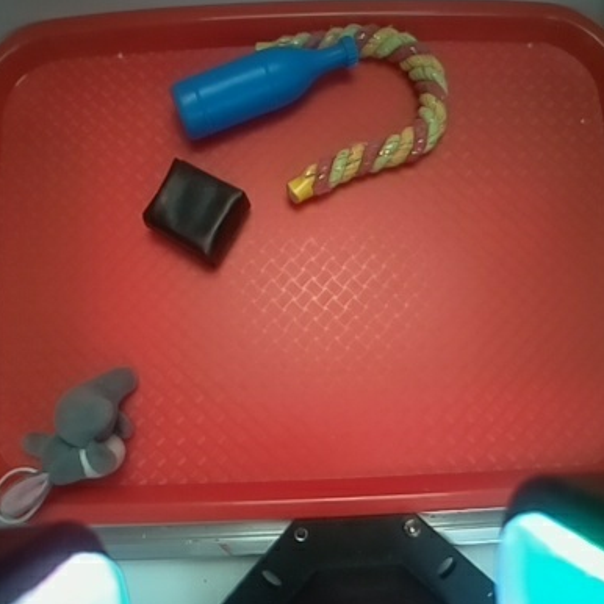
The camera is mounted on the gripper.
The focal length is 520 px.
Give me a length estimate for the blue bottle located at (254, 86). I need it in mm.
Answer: 111 mm end to end.
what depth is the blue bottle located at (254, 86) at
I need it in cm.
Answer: That's 28.4 cm.
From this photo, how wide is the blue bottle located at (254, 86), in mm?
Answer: 33 mm or so.
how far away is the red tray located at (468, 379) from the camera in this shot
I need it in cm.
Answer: It's about 29.8 cm away.
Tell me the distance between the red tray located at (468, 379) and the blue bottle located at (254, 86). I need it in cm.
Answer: Around 20.6 cm.
